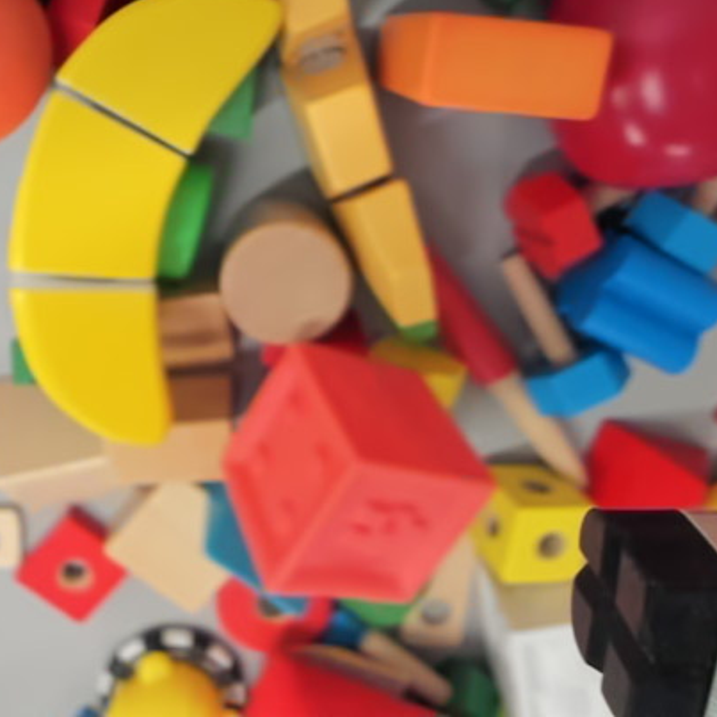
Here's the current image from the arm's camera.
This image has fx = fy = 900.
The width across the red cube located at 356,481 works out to 8 centimetres.
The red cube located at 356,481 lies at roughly 25 centimetres from the camera.
